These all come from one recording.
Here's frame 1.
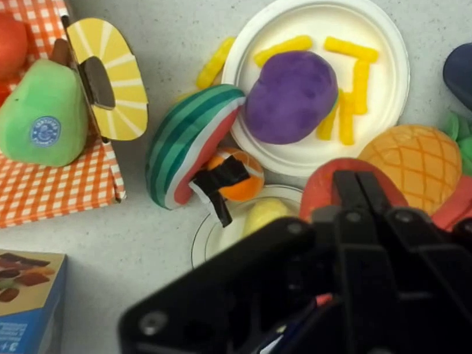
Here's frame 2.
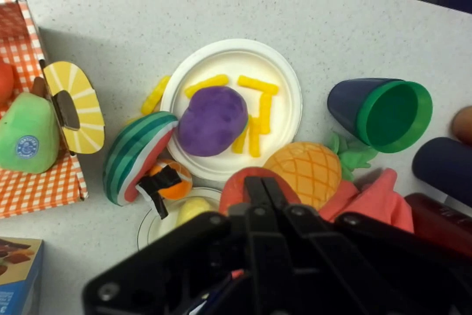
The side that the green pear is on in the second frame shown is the left.
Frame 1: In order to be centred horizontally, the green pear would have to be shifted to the right.
